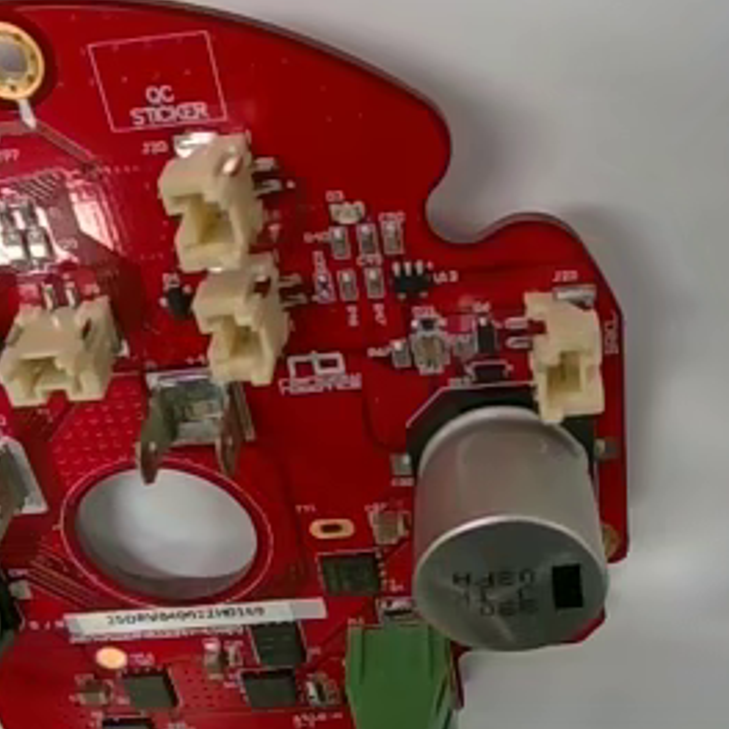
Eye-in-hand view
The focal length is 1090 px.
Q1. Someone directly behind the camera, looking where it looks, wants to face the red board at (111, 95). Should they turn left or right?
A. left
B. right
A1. A

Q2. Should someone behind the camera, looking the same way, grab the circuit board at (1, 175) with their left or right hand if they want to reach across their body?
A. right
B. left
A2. A

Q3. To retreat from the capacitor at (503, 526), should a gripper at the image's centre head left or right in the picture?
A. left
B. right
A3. A

